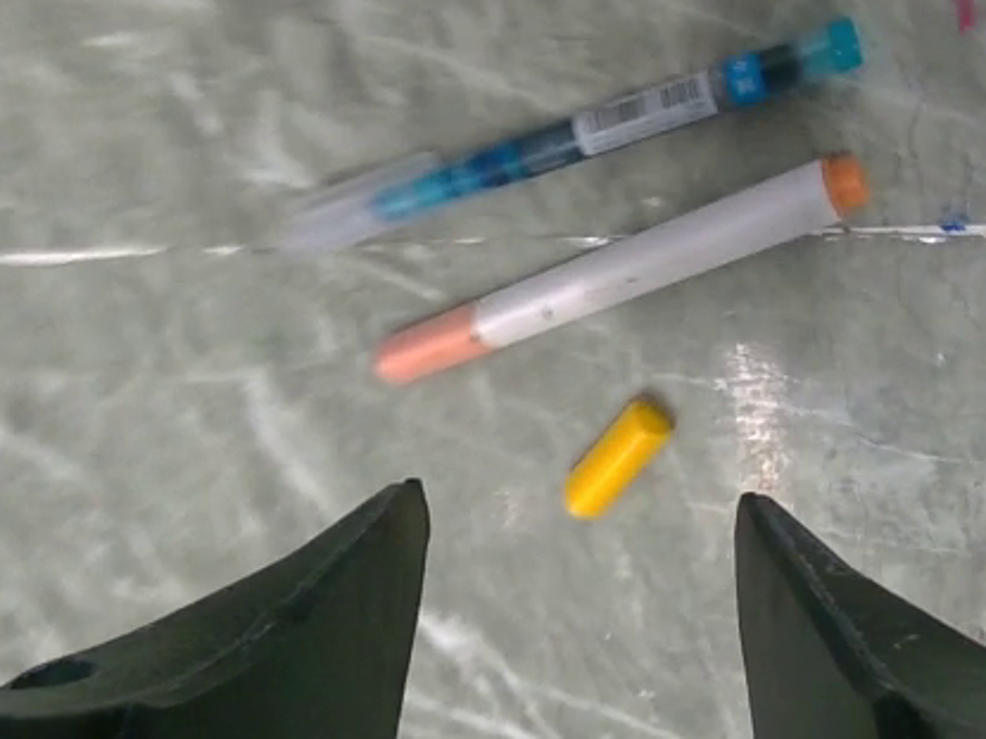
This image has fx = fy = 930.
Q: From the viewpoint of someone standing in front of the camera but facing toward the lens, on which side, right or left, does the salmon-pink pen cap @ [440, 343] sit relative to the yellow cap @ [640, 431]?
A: right
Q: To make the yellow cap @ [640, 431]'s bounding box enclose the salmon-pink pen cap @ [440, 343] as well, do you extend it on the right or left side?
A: left
